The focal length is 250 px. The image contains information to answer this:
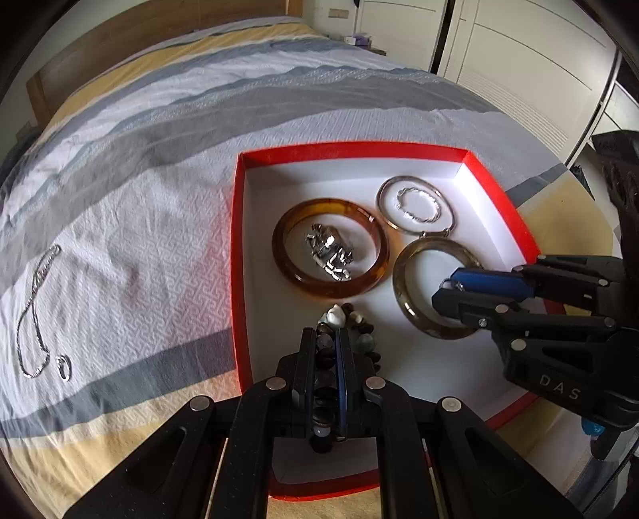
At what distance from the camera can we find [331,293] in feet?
0.470

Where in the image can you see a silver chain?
[36,311]

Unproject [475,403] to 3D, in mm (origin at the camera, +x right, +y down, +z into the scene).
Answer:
(95, 83, 117)

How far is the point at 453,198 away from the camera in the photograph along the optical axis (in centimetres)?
19.8

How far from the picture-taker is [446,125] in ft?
0.895

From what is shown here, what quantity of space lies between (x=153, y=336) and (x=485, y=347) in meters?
0.211

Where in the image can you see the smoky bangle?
(423, 287)

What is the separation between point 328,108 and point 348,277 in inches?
9.20

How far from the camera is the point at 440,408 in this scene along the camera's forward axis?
2.52 inches

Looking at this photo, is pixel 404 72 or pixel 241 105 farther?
pixel 404 72

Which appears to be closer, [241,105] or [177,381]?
[177,381]

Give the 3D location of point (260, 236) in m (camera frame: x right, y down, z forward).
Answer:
(-0.043, -0.023, 0.160)

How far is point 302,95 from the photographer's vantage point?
0.285 meters

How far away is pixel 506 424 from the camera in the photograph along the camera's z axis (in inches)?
3.92

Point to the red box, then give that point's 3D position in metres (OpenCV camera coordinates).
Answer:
(236,255), at (-0.046, -0.008, 0.122)

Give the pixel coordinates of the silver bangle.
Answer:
(415, 209)

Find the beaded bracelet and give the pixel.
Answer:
[345,319]

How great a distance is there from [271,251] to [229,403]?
4.04 inches

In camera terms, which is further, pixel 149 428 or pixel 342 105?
pixel 342 105

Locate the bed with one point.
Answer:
(139, 179)

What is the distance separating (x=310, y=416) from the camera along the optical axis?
73 millimetres

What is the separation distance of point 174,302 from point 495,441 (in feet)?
0.550

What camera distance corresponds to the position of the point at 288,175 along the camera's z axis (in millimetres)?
179
